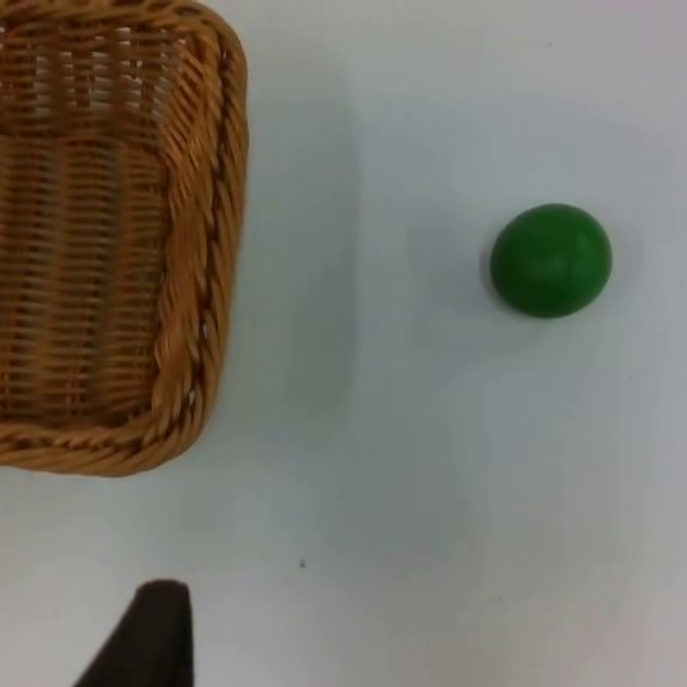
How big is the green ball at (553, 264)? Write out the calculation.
Real span ≈ 4.1 cm
Endpoints: (511, 222), (589, 300)
Span in the image = sqrt((589 - 511)^2 + (300 - 222)^2) = 110 px
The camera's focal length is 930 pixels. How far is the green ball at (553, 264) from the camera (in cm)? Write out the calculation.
Depth = focal length * real span / span in the image = 930 * 4.1 / 110 = 34.7 cm
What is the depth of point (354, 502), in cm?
35.7
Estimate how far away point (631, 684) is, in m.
0.331
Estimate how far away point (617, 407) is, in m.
0.363
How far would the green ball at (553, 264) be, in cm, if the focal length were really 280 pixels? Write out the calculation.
Depth = focal length * real span / span in the image = 280 * 4.1 / 110 = 10.4 cm
